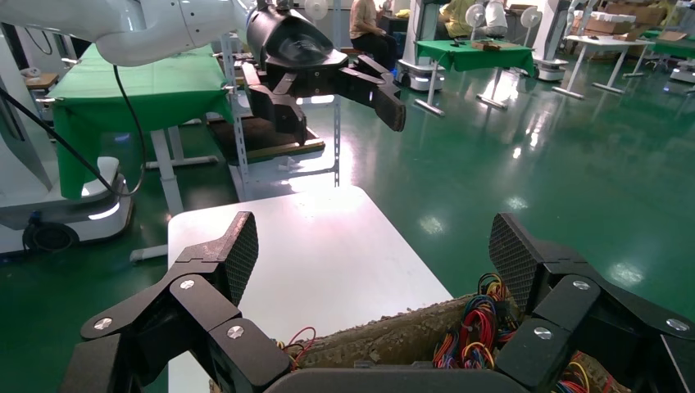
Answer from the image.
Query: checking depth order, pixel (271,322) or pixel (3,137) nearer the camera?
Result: pixel (271,322)
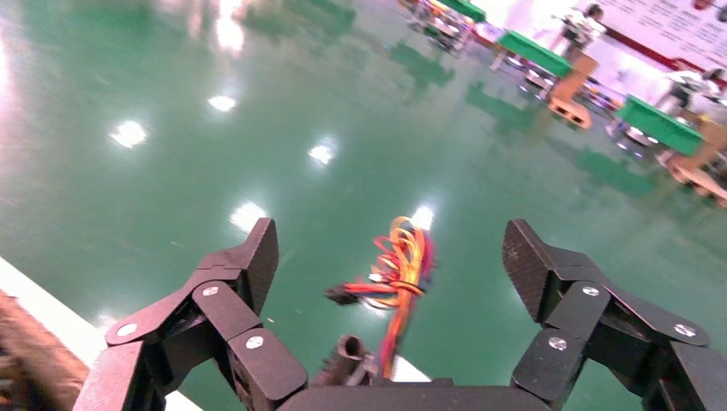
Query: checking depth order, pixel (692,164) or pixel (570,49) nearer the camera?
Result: pixel (692,164)
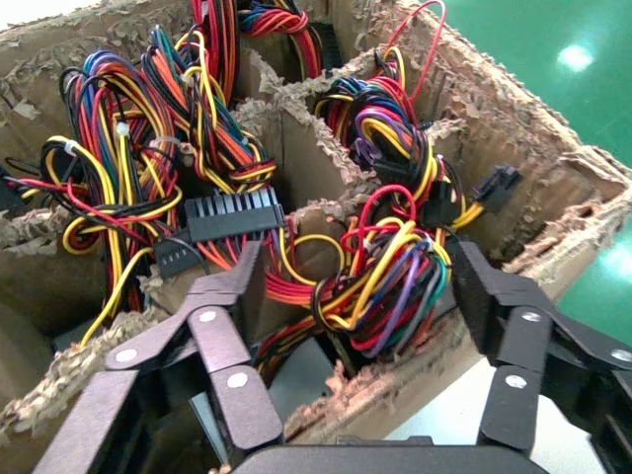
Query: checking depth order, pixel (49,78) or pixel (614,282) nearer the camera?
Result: pixel (49,78)
